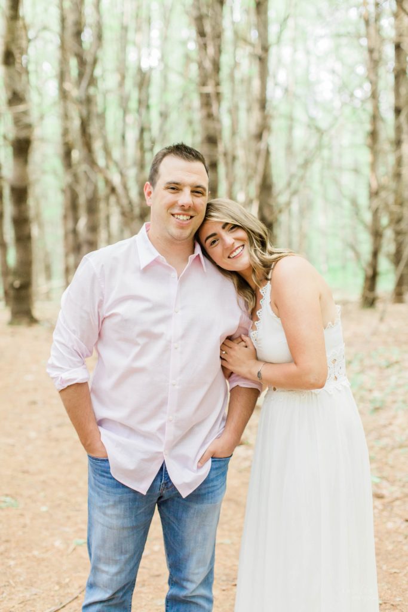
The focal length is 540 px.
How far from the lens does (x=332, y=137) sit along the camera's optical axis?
6.79 m

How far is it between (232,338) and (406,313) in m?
9.57

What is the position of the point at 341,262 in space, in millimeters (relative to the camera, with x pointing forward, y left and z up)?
(38781, -9851, 3148)

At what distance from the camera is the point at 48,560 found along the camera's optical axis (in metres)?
3.75

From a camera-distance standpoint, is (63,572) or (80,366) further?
(63,572)

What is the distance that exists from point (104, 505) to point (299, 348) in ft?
3.38

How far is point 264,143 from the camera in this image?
17.7 ft

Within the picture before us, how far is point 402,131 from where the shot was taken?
11.1 m

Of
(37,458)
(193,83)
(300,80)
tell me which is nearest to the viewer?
(37,458)

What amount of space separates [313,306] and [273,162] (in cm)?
2528

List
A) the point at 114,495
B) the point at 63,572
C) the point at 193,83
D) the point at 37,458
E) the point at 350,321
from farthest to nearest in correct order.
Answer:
the point at 350,321 > the point at 193,83 > the point at 37,458 > the point at 63,572 > the point at 114,495

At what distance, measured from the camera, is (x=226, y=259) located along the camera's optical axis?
242 centimetres

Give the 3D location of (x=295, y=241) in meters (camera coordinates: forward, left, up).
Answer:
(36.59, -6.18, 4.38)

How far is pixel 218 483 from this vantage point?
2.39 metres

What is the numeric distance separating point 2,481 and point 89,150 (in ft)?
10.9

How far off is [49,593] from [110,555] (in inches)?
58.6

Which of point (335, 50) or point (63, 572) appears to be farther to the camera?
point (335, 50)

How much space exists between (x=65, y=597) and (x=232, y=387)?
1904 mm

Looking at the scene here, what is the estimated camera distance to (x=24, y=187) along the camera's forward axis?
10.4m

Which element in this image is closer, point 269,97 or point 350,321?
point 269,97

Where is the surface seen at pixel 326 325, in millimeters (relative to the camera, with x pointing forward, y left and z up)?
(2404, -544, -86)

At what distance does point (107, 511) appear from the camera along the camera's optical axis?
2.22 metres

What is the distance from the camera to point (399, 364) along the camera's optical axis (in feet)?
25.4
